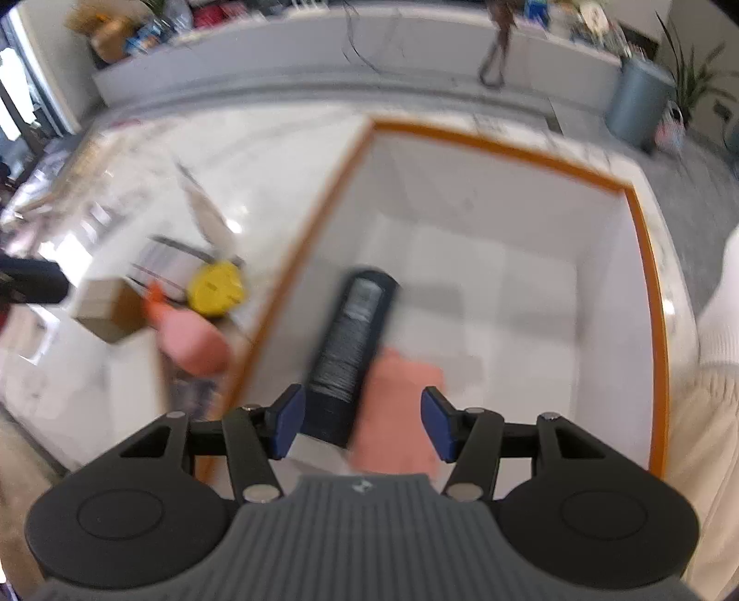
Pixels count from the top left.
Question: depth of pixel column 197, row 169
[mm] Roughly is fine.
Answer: 408 millimeters

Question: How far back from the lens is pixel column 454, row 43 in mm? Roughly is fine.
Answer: 1124 millimeters

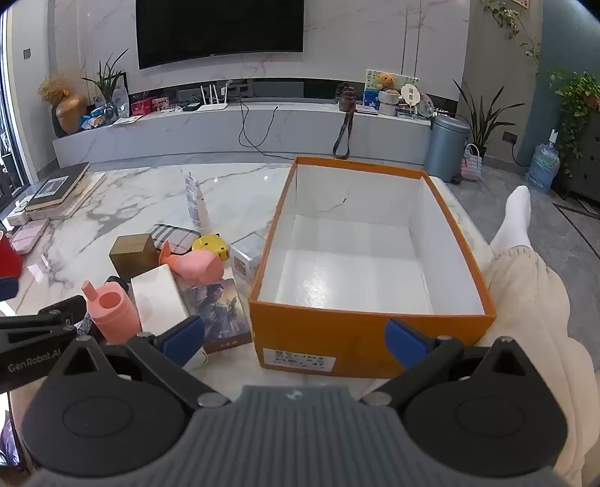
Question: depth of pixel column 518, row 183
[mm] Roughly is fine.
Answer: 1738 millimeters

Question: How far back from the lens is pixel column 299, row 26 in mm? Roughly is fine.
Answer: 1333 millimeters

